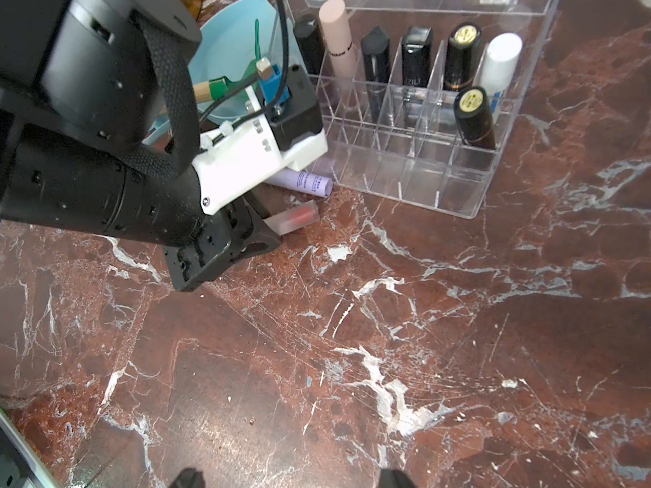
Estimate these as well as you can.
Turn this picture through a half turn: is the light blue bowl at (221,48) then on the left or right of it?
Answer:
right
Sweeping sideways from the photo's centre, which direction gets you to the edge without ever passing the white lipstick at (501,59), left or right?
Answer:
left
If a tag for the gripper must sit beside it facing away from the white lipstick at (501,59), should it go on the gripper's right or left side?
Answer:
left
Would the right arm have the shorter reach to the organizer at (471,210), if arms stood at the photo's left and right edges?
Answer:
yes
